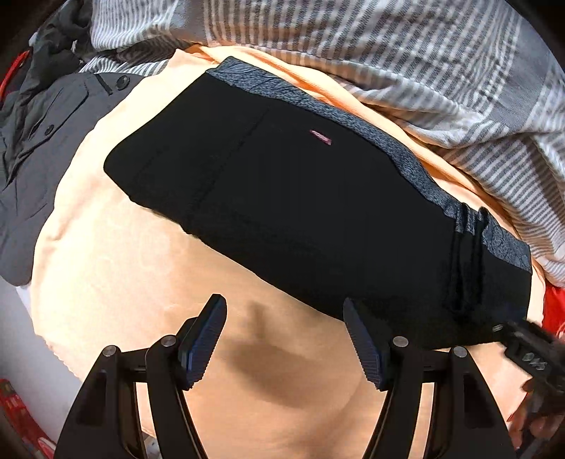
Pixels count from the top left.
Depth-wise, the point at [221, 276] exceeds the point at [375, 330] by 8.9 centimeters.
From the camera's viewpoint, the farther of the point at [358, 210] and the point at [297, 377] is the point at [358, 210].
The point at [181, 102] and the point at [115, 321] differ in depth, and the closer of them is the point at [115, 321].
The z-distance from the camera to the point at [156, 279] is 15.6 centimeters.
